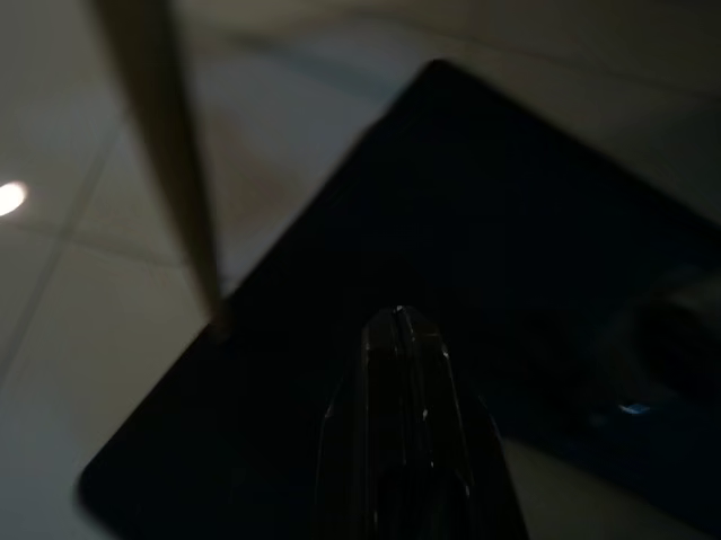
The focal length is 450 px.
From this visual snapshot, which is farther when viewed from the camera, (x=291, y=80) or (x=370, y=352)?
(x=291, y=80)

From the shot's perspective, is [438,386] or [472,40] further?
[472,40]

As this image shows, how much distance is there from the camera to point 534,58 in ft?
2.952

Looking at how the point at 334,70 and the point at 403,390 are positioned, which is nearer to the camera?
the point at 403,390

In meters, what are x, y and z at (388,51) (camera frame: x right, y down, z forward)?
(0.057, -0.438, 0.882)

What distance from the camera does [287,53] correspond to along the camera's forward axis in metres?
0.864

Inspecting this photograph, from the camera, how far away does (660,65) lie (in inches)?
36.39

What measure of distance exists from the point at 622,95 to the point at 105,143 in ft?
3.298

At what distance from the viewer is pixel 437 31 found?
2.955ft

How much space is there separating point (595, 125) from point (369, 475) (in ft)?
3.233

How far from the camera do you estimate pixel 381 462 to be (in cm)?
6.7

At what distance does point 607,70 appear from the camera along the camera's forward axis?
0.909m

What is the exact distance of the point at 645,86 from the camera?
908 millimetres

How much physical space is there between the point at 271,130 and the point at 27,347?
533 mm

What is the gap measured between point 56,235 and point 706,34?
4.465ft

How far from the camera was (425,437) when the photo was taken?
7.1 centimetres

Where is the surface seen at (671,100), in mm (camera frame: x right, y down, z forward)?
(648, -352, 905)

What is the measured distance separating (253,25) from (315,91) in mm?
192

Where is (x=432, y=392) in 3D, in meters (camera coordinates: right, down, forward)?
(0.013, 0.022, 0.078)

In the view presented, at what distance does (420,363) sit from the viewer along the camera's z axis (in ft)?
0.273
